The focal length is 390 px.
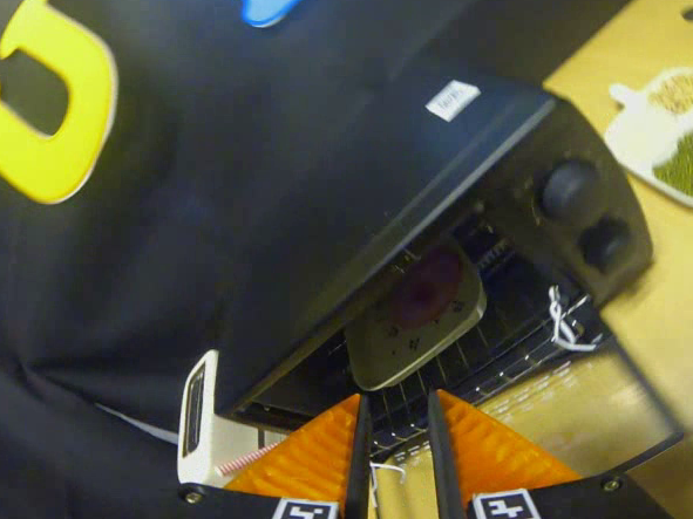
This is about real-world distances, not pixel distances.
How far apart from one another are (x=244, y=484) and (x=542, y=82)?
56.5cm

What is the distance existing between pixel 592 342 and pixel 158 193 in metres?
0.508

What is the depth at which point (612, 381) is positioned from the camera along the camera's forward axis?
21.2cm

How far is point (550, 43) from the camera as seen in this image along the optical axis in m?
0.369

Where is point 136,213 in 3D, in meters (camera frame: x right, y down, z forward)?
(-0.293, -0.068, 0.459)

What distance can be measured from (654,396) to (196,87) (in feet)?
1.808

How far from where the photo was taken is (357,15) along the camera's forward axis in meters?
0.339

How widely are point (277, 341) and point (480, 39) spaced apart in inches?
17.43

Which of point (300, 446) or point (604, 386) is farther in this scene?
point (604, 386)

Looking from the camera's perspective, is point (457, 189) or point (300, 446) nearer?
point (300, 446)

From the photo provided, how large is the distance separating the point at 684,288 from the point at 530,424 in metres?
0.172

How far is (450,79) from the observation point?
22.3 cm

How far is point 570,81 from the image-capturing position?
0.382 meters

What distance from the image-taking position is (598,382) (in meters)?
0.221

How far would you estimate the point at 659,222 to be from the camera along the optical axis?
228 mm

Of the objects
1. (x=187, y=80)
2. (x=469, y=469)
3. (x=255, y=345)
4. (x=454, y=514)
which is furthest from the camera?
(x=187, y=80)

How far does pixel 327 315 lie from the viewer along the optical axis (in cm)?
20.4

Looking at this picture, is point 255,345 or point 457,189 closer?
point 457,189

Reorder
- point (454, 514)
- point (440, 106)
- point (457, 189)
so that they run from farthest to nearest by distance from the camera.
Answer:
point (440, 106) > point (457, 189) > point (454, 514)

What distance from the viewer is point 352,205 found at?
24.1cm

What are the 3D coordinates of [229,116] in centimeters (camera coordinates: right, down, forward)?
(-14.4, -19.0, 40.2)

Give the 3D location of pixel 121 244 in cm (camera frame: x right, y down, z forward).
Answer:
(-33.3, -2.1, 48.2)

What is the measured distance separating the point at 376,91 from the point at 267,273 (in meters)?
0.274
